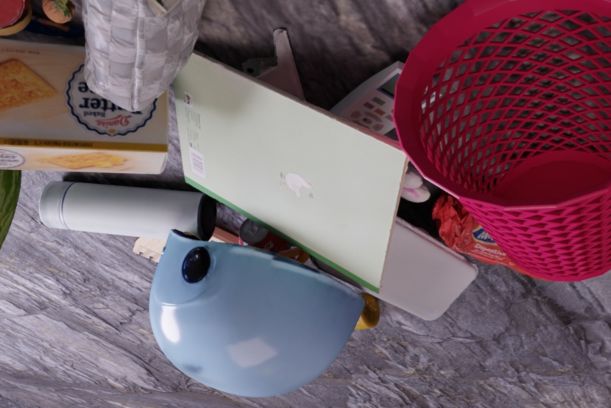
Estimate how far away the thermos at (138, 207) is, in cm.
80.9
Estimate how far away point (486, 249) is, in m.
0.62
